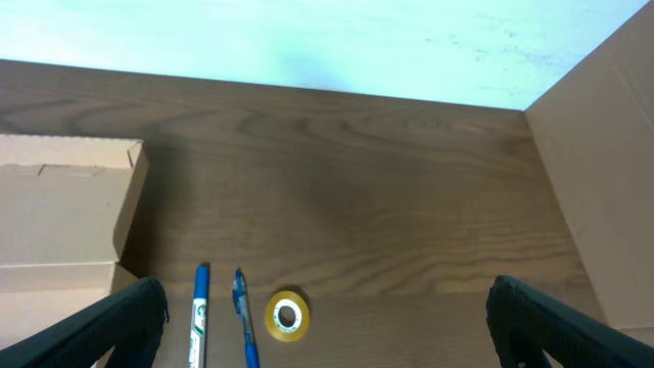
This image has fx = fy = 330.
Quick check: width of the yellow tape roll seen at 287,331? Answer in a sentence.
Measured across, the yellow tape roll seen at 287,331 comes to 0.053 meters.

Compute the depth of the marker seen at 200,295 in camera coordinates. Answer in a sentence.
The estimated depth of the marker seen at 200,295 from the camera is 0.394 meters.

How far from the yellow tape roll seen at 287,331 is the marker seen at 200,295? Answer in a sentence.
The real-world distance between the marker seen at 200,295 and the yellow tape roll seen at 287,331 is approximately 0.112 meters.

